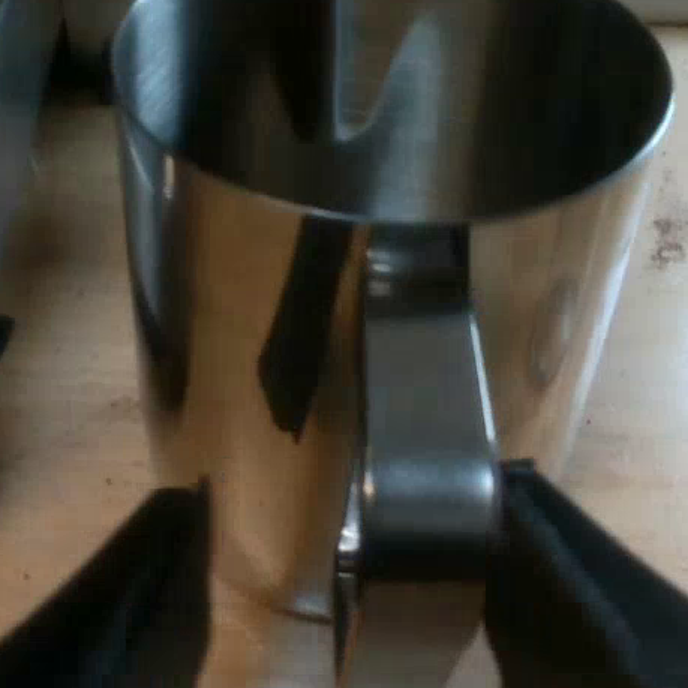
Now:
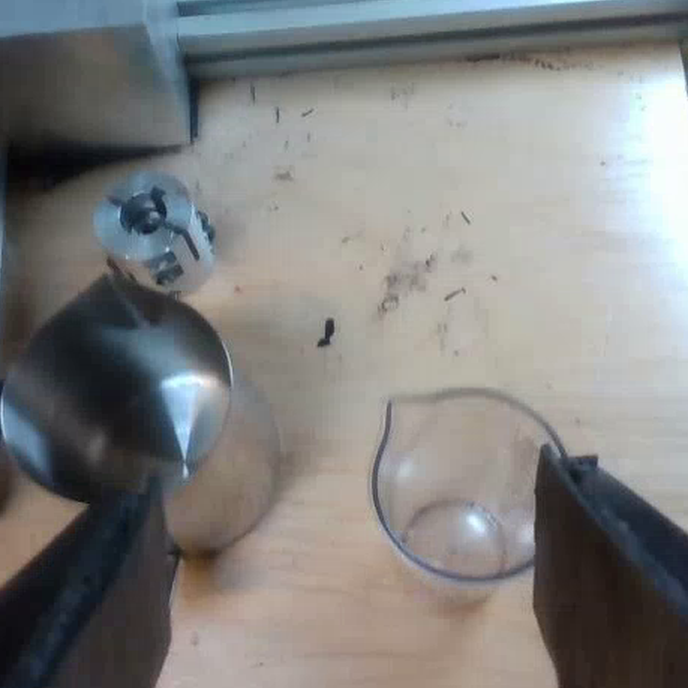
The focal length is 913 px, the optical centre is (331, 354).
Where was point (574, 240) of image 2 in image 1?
out of view
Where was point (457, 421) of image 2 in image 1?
out of view
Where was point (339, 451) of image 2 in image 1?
[646, 449]
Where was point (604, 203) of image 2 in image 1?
out of view
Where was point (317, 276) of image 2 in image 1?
hidden
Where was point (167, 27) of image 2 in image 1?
out of view
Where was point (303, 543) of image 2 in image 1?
hidden
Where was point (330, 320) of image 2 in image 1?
hidden
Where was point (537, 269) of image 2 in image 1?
out of view
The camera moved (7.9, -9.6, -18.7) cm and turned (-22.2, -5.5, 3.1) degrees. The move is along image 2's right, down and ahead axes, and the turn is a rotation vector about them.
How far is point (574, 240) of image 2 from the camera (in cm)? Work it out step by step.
Same point in image 1: out of view, so can't triangulate
Estimated depth ~ 39.2 cm
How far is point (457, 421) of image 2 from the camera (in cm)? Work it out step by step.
Same point in image 1: out of view, so can't triangulate
Estimated depth ~ 36.6 cm
